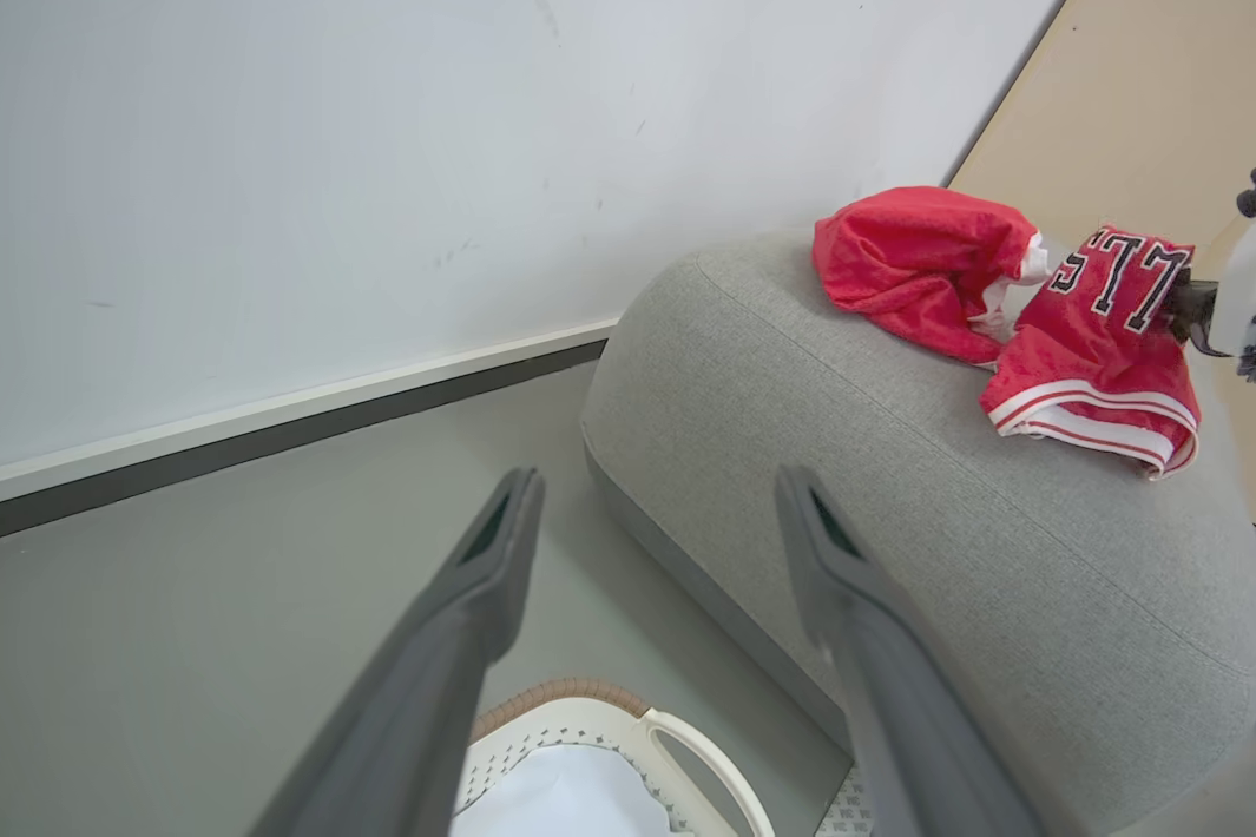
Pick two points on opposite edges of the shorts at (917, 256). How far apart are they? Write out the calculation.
Actual size ≈ 15.4 cm
Edge pixels: (826, 218), (1004, 293)
Apparent size = √((1004 - 826)² + (293 - 218)²) = 193 px
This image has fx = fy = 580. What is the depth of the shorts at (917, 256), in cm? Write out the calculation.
Depth = focal length × actual size / apparent size = 580 × 15.4 / 193 = 46.3 cm
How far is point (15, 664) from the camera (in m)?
0.388
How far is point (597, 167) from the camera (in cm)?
66.2
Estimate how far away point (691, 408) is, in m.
0.492
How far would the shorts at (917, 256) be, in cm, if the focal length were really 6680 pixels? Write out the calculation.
Depth = focal length × actual size / apparent size = 6680 × 15.4 / 193 = 533.0 cm
